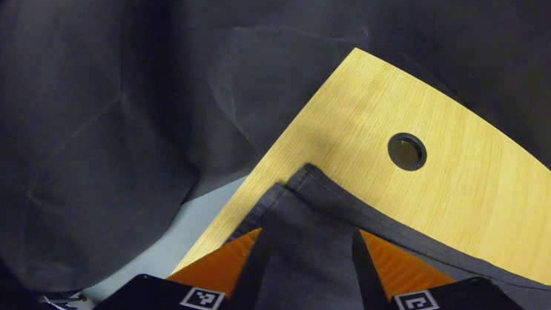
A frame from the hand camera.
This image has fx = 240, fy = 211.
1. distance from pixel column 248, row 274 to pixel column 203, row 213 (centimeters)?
Approximately 98 centimeters.
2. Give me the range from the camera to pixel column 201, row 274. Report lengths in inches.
Estimated at 4 inches.
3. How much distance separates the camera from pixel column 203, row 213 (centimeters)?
Pixel column 203, row 213 sits about 100 centimeters away.
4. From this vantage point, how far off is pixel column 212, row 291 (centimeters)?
Somewhere near 7 centimeters.
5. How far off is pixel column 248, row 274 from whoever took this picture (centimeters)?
Estimated at 10 centimeters.
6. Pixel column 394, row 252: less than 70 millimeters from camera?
nope
